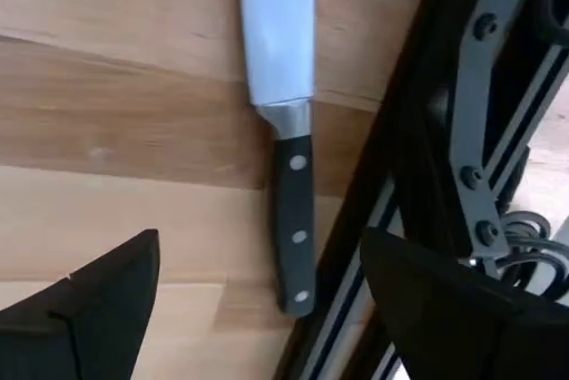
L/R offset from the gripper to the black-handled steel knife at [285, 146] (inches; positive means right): 0.5
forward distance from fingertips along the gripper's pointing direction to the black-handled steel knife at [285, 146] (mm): 59
